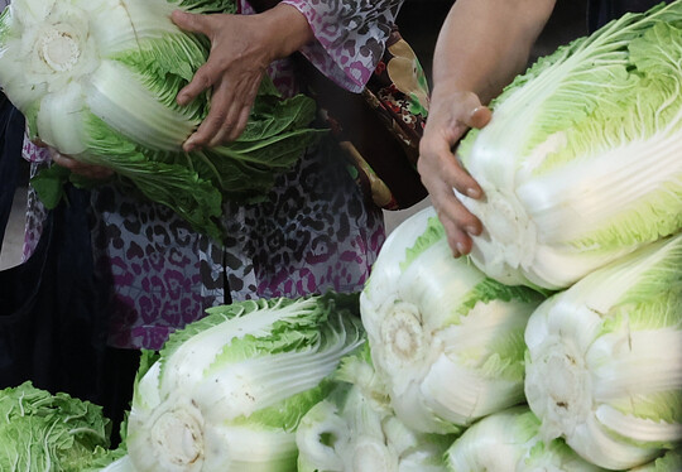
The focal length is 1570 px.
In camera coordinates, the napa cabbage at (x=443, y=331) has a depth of 1.3 m.
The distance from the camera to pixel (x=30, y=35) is 1.8 m.
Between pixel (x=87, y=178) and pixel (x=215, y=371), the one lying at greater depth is pixel (x=87, y=178).
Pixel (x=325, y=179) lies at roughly 2.0 m from the camera.
